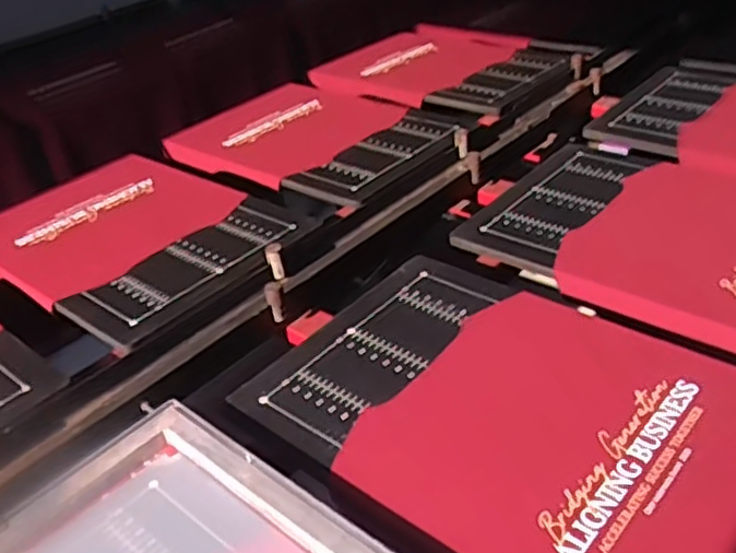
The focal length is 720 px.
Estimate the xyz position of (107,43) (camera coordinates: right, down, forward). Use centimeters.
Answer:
(-68.9, -61.7, 191.3)

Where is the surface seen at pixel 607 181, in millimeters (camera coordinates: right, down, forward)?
(395, -156, 1192)

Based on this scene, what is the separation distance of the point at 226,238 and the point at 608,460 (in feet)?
2.360

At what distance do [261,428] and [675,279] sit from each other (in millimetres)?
613

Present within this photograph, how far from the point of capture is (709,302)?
97.8 cm

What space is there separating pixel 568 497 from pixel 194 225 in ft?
2.537

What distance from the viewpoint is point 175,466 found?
0.782 metres

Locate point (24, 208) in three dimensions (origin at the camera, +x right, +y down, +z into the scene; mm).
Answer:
(-637, -127, 1341)

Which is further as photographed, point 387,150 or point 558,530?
point 387,150

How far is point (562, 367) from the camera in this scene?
0.849 meters

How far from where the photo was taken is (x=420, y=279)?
102.1 cm

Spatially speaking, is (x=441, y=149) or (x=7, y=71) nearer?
(x=441, y=149)

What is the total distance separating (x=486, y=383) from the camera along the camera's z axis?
84.9cm

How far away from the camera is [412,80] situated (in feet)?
5.553

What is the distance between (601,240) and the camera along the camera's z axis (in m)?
1.121

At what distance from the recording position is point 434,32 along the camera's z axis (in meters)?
1.870

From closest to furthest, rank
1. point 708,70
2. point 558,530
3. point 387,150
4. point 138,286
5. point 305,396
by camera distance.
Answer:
point 558,530, point 305,396, point 138,286, point 387,150, point 708,70

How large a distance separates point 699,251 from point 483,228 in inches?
12.24

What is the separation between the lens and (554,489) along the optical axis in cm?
72.0

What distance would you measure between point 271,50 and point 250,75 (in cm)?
9.8

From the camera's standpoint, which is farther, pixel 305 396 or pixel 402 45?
pixel 402 45

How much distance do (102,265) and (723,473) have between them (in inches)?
36.39

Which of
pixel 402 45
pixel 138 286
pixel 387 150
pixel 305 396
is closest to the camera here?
pixel 305 396
